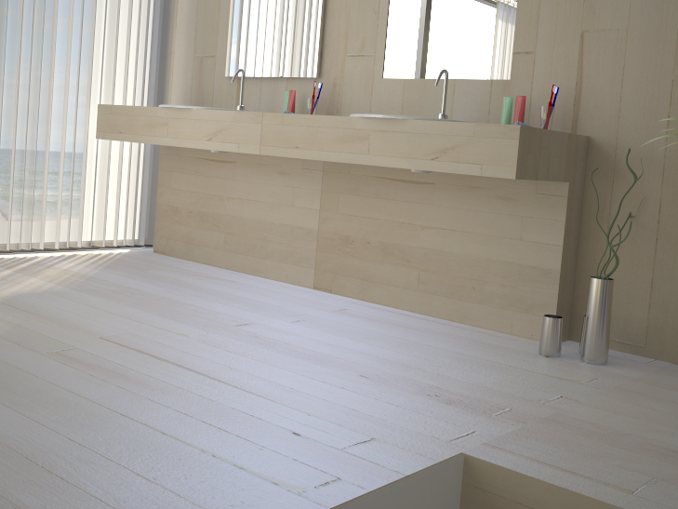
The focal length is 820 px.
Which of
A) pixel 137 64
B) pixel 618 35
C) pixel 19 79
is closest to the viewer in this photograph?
pixel 618 35

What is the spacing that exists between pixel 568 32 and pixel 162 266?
2234 millimetres

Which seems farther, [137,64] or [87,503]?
[137,64]

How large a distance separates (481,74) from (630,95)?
64 cm

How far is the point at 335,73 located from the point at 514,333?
4.98 ft

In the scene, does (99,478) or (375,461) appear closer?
(99,478)

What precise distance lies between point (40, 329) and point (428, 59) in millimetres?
1894

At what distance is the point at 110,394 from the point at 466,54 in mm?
2051

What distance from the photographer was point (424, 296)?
11.1 feet

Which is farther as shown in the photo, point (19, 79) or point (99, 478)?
point (19, 79)

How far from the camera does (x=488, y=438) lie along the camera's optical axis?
195 cm

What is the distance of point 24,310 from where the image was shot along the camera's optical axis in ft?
9.60

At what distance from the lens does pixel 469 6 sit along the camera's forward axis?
3.34 m

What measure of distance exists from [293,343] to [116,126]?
1889 mm

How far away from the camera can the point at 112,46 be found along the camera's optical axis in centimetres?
428

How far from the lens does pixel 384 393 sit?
2.25 metres

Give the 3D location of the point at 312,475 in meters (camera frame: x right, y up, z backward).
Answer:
(-0.05, -0.44, -1.66)

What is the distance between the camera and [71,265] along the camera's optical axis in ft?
12.9

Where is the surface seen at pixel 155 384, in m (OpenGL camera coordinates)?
(-0.47, -0.34, -2.18)

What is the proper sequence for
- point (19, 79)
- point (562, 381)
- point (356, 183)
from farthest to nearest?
point (19, 79)
point (356, 183)
point (562, 381)

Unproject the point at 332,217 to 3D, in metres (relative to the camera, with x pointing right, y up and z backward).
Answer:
(-0.03, 0.17, -3.70)

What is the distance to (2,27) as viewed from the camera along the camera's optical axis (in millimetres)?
3833

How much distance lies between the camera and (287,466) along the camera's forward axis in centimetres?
170
